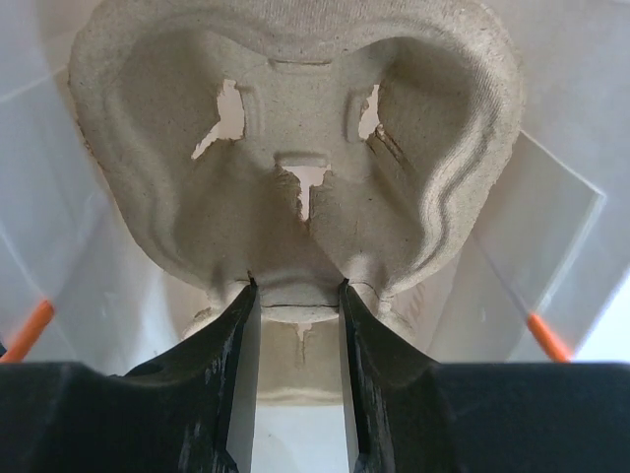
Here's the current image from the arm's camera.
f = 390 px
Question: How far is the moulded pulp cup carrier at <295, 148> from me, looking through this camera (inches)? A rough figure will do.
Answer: Its depth is about 6 inches.

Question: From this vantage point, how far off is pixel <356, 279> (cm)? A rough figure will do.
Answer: Roughly 14 centimeters from the viewpoint.

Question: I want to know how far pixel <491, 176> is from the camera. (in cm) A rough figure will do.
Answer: The camera is 10 centimeters from pixel <491, 176>.

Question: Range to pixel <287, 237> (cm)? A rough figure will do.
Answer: Pixel <287, 237> sits about 14 centimeters away.

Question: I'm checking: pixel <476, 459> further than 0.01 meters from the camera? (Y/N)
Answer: Y

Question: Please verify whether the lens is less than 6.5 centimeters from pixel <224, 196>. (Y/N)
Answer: N

